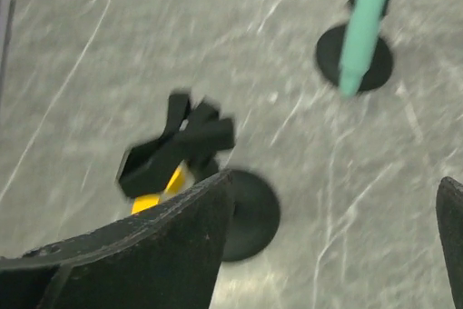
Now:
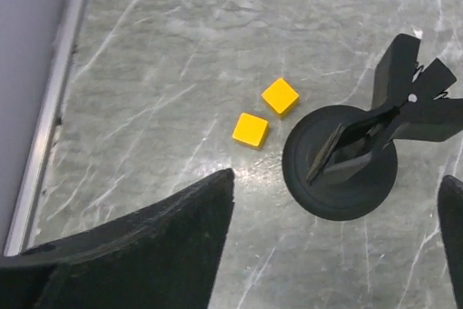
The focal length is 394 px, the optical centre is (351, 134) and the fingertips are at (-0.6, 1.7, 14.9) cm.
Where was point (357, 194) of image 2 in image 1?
[254, 236]
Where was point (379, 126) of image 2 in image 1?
[158, 149]
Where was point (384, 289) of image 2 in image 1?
[295, 308]
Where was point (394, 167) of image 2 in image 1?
[277, 204]
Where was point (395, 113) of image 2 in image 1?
[169, 138]
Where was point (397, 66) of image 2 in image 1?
[174, 113]
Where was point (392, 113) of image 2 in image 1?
[167, 139]
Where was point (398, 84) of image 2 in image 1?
[176, 123]
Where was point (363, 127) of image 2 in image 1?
[148, 153]
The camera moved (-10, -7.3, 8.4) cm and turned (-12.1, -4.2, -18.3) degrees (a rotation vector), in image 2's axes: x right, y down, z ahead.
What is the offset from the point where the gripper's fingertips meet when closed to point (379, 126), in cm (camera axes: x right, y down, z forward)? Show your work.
Same point in image 1: (158, 149)
Lens distortion: small
Corrected for the turn = (158, 149) rotated by (12.1, 4.2, 18.3) degrees = (205, 10)
Parallax in x = 205 − 379 = -174 px
Pixels from centre = 205 − 351 = -146 px
Depth = (focal length × move right − pixels from centre × move ahead) / parallax = (394 × (-10) − (-146) × 8.4) / (-174) = (-3940 − (-1226.4)) / (-174) = -2713.6 / (-174) = 15.6 cm
Right of the camera = (x − centre x) × depth / focal length = (379 − 351) × 15.6 / 394 = 1.1 cm
Down from the camera = (y − centre y) × depth / focal length = (126 − 134) × 15.6 / 394 = -0.3 cm
From the fingertips = (right, down, depth) − fingertips = (1.1, -0.3, 15.6) − (-0.6, 1.7, 14.9) = (1.7, -2.0, 0.7) cm
Would the fingertips close on that exact spot? no
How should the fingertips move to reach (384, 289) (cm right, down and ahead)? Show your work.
Same point in image 1: (295, 308)
Lens distortion: small
Corrected for the turn = (295, 308) rotated by (12.1, 4.2, 18.3) degrees = (291, 196)
Parallax in x = 291 − 384 = -93 px
Pixels from centre = 291 − 351 = -60 px
Depth = (focal length × move right − pixels from centre × move ahead) / parallax = (394 × (-10) − (-60) × 8.4) / (-93) = (-3940 − (-504)) / (-93) = -3436 / (-93) = 36.9 cm
Right of the camera = (x − centre x) × depth / focal length = (384 − 351) × 36.9 / 394 = 3.1 cm
Down from the camera = (y − centre y) × depth / focal length = (289 − 134) × 36.9 / 394 = 14.5 cm
From the fingertips = (right, down, depth) − fingertips = (3.1, 14.5, 36.9) − (-0.6, 1.7, 14.9) = (3.7, 12.8, 22.0) cm
Would the fingertips close on that exact spot? no
